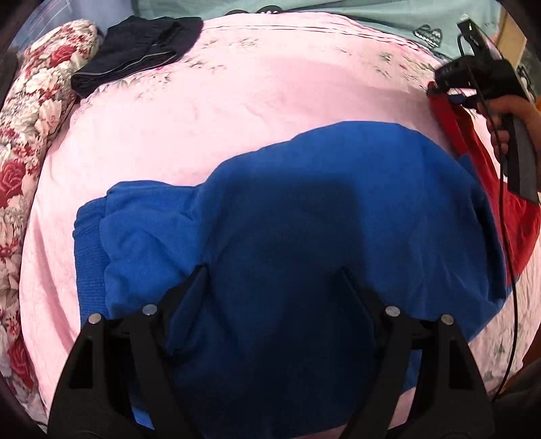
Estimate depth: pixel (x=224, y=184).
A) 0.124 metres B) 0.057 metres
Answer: A
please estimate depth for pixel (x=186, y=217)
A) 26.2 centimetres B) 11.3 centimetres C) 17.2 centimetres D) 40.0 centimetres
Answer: B
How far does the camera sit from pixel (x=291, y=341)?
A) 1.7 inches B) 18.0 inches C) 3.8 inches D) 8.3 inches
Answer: C
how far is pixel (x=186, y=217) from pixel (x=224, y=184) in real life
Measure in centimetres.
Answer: 3.1 centimetres
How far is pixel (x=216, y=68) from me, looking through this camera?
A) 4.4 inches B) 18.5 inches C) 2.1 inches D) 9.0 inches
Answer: D
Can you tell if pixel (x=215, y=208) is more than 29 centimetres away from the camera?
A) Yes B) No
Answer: B
